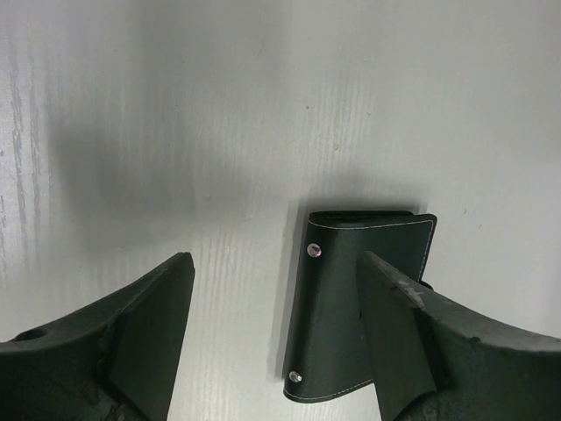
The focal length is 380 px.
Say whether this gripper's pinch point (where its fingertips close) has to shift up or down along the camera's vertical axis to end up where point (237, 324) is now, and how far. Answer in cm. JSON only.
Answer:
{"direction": "down", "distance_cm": 3.8}

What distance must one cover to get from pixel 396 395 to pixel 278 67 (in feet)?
0.420

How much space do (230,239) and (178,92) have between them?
0.220ft

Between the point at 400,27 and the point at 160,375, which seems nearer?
the point at 160,375

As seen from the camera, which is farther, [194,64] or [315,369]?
[315,369]

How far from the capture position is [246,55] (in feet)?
0.499

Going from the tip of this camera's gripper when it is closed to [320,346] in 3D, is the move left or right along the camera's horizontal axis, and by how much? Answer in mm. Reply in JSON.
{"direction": "right", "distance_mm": 23}

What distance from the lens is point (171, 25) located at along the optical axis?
0.452ft

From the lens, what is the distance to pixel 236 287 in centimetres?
18.3

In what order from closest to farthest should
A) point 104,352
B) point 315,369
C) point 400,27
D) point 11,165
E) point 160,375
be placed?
point 104,352, point 160,375, point 11,165, point 400,27, point 315,369

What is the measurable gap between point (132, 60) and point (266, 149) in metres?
0.063

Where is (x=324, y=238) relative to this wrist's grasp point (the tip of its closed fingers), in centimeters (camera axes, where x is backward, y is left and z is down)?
(-2.8, -2.3, -0.6)

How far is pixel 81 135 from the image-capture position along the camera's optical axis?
13.6 centimetres

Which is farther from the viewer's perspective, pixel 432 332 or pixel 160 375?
pixel 160 375

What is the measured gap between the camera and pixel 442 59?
193mm

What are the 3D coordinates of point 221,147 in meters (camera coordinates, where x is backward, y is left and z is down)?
(-0.159, 0.025, -0.026)

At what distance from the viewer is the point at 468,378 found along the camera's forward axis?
61 mm

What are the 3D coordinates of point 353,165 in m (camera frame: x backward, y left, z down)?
(-0.190, -0.037, -0.023)

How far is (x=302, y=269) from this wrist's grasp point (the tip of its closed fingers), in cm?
4.1

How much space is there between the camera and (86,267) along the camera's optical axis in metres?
0.151

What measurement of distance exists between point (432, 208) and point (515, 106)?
0.080 meters

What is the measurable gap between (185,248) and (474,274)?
20.0 cm

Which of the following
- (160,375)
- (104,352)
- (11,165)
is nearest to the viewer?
(104,352)

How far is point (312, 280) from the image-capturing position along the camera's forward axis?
18.4 centimetres

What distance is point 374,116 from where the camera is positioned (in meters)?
0.186

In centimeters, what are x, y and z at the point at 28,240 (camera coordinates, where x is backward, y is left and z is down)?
(-13.9, 9.4, 1.1)
